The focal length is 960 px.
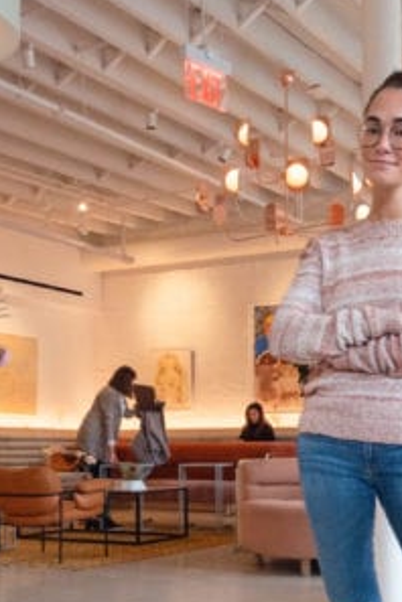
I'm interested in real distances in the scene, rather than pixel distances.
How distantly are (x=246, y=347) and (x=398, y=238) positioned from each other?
40.8 feet

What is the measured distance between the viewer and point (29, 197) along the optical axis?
14.1 m

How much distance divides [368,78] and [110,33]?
479cm

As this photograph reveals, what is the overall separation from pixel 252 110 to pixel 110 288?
588cm

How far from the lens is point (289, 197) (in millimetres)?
13522

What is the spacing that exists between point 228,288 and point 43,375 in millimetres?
3164

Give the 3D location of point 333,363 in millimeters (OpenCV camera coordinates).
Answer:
(252, 119, 1813)

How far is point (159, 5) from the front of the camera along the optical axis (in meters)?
8.25

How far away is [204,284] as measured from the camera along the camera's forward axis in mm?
14945

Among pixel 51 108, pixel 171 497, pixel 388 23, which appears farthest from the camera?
pixel 171 497

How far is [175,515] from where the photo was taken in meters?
11.6

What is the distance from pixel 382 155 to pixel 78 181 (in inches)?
469

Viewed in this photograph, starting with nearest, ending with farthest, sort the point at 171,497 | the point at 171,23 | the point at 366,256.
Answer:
the point at 366,256 < the point at 171,23 < the point at 171,497

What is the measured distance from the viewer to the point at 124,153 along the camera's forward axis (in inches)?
498

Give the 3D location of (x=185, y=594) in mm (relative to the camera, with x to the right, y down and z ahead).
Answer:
(-92, 1701, 5472)

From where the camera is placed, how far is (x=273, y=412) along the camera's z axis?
13940mm

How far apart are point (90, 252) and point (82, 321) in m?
1.13

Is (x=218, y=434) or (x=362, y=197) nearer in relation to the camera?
(x=362, y=197)

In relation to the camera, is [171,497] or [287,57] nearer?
[287,57]

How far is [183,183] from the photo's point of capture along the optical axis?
13576mm

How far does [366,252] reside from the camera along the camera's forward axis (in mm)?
1905

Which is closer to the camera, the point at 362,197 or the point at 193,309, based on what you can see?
the point at 362,197

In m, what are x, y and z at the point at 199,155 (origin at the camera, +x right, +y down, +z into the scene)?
(0.00, -1.77, 12.03)
